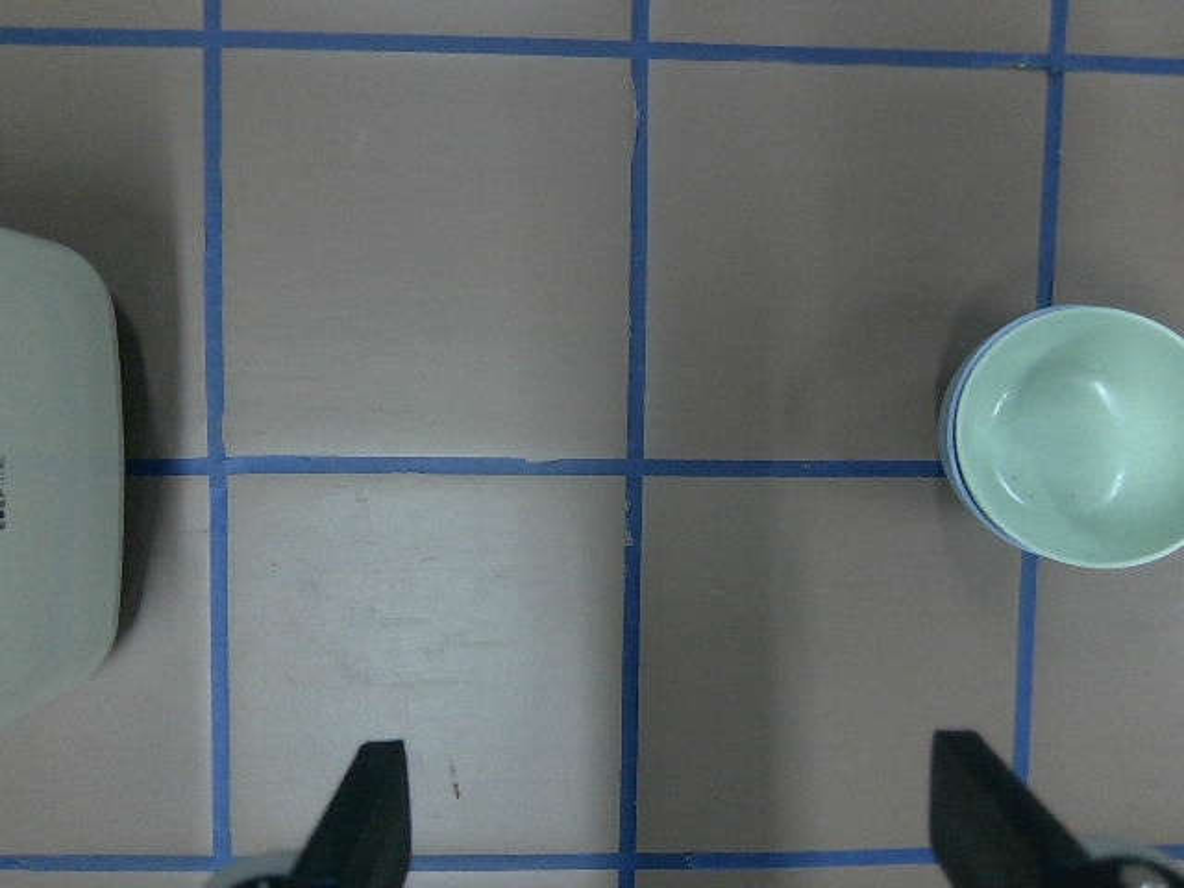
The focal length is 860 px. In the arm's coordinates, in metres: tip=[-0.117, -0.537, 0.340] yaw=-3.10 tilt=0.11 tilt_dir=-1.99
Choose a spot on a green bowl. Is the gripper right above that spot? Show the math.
Green bowl: pixel (1070, 402)
Going straight down, the gripper lands at: (595, 536)
Error right in the picture ≈ 0.277 m
Error up in the picture ≈ 0.074 m
Picture right, in the arm's axes = (cos(yaw), sin(yaw)) = (cos(-3.10), sin(-3.10)) = (-0.999, -0.042)
Picture up, in the arm's axes = (-sin(yaw), cos(yaw)) = (0.042, -0.999)
Move = error right × picture right + error up × picture up = 0.277 × (-0.999, -0.042) + 0.074 × (0.042, -0.999) = (-0.274, -0.086) m
Target = tip + move = (-0.117, -0.537) + (-0.274, -0.086) = (-0.391, -0.623) m
Length of the move = √((-0.274)² + (-0.086)²) = 0.287 m
Lined up (within 0.02 m)? 0.287 ≥ 0.02, so no
